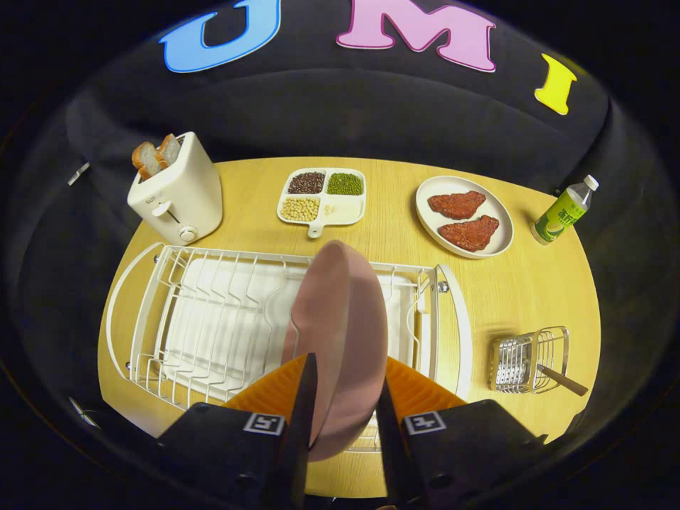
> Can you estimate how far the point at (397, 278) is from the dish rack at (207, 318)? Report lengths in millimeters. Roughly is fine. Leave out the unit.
291
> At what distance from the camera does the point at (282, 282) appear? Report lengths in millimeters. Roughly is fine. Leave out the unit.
321
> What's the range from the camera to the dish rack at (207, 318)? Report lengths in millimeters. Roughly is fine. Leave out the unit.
293
